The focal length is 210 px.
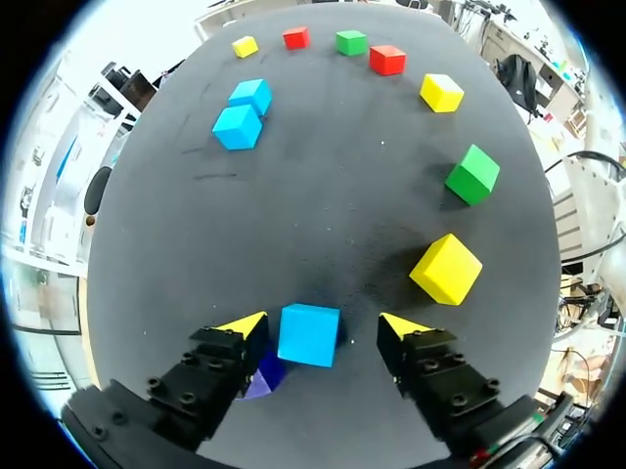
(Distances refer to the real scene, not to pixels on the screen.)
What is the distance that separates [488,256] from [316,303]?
137 millimetres

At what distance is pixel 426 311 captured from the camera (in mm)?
121

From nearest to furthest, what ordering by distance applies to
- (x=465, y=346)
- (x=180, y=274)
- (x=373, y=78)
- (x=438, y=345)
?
(x=438, y=345), (x=465, y=346), (x=180, y=274), (x=373, y=78)

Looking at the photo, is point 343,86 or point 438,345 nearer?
point 438,345

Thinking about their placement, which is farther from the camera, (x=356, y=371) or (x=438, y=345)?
(x=356, y=371)

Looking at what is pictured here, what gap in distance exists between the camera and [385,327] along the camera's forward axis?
0.098 m

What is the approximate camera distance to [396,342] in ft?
0.262

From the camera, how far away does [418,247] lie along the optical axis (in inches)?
5.17

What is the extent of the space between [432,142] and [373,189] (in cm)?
7.7

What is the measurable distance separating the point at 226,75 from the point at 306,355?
0.357 m

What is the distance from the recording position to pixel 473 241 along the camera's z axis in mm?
126

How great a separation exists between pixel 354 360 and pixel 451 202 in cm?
13.5

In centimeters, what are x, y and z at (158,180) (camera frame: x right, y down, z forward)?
(-19.2, -6.9, 17.8)

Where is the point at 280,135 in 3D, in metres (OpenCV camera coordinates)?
(-0.038, -0.093, 0.166)

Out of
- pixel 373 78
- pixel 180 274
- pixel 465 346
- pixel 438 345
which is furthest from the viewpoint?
pixel 373 78

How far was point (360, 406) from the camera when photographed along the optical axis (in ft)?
0.359

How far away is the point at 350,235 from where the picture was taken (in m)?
0.139

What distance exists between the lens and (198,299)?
0.462 feet

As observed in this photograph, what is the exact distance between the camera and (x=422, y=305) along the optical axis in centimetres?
12.2

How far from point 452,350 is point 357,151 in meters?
0.148

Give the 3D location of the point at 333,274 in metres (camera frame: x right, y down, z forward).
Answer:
(0.007, 0.023, 0.134)

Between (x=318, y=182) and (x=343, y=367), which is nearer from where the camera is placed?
(x=343, y=367)

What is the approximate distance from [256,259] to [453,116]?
0.230 metres
